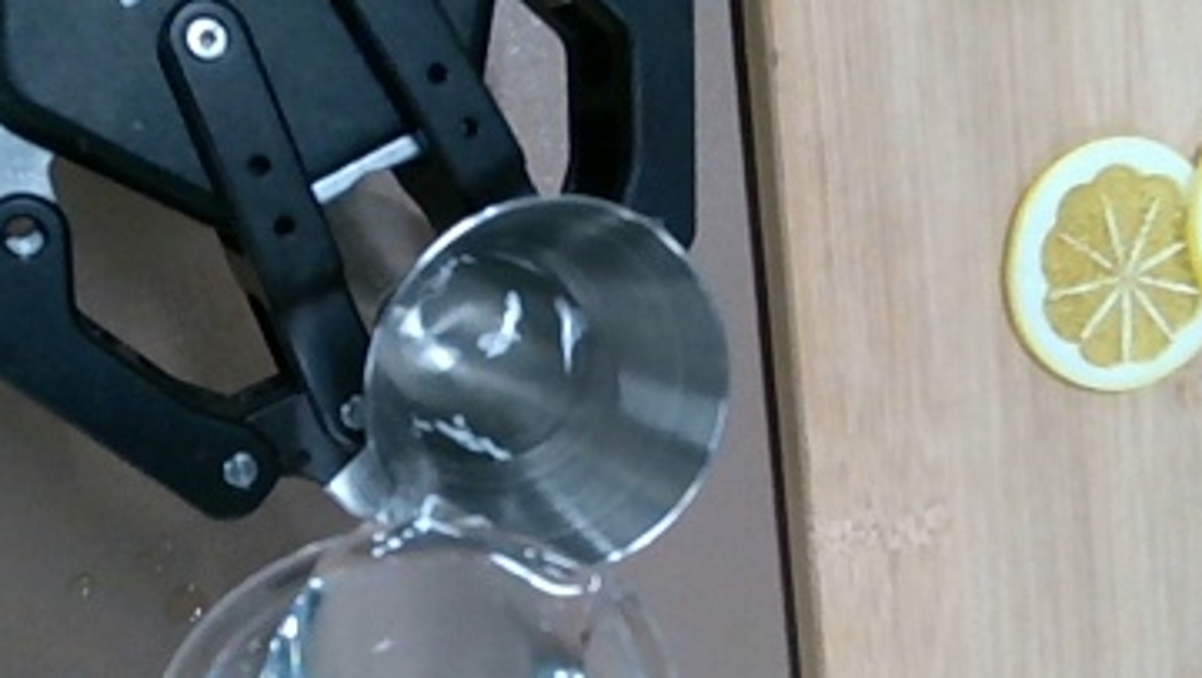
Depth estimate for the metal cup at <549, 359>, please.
Roughly 0.167 m from the viewpoint.
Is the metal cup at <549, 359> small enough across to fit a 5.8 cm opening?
yes
